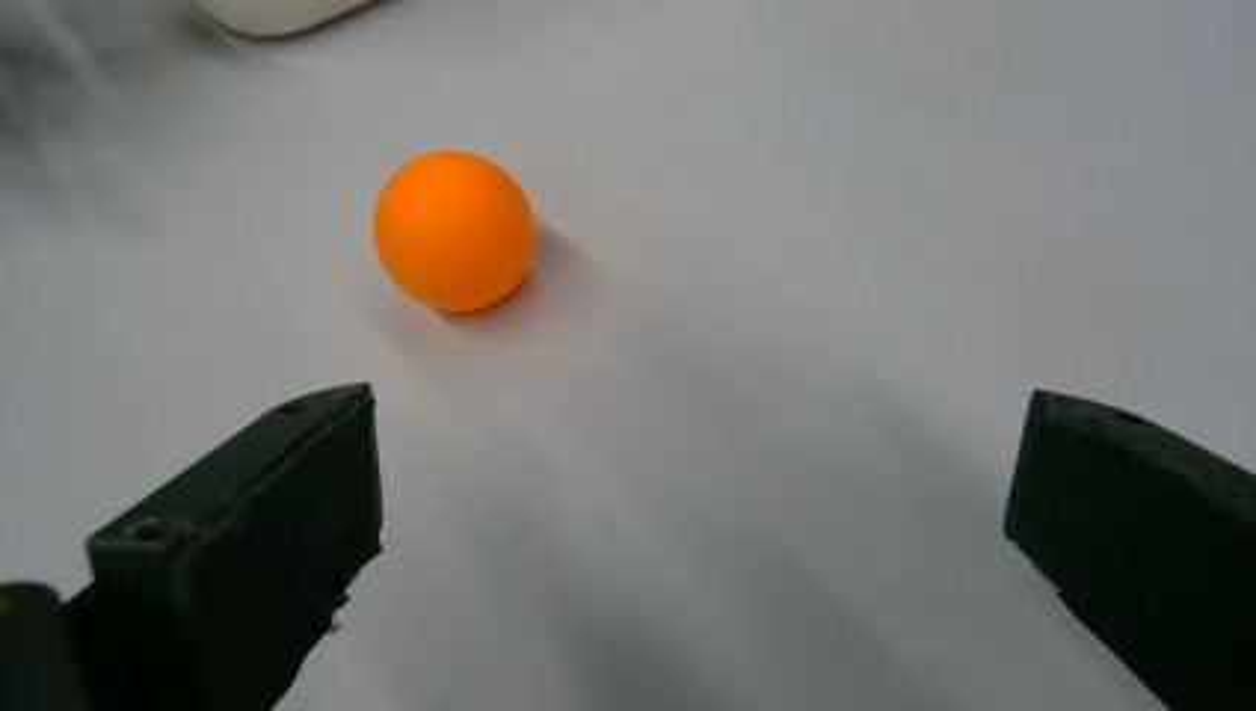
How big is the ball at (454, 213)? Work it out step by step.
True size: about 3.8 cm
Opposite edges: (454, 152), (454, 312)
Apparent size = 312 - 152 = 160 px
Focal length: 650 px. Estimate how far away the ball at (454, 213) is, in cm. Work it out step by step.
Distance = focal length * true size / apparent size = 650 * 3.8 / 160 = 15.4 cm
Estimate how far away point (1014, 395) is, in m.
0.145
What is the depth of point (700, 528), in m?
0.134
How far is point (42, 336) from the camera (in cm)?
18.1
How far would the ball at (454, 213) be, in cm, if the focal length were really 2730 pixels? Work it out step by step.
Distance = focal length * true size / apparent size = 2730 * 3.8 / 160 = 64.8 cm
